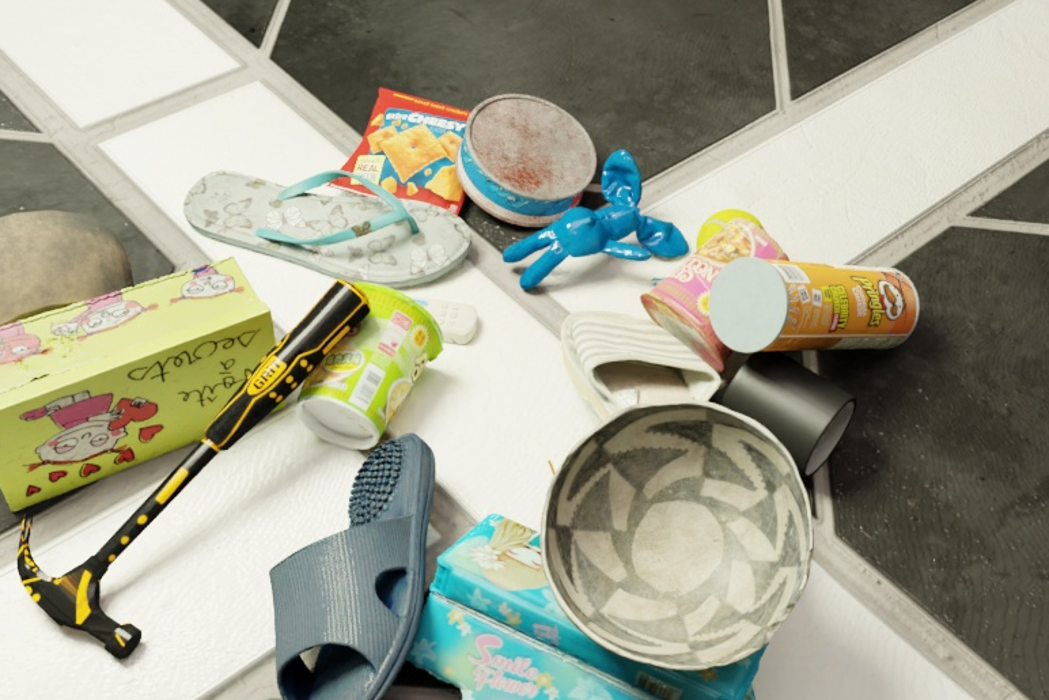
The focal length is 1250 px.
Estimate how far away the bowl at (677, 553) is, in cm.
83.4
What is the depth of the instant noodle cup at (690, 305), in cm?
107.8
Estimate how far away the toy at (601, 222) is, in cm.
115.7
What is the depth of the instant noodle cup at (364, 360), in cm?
100.6
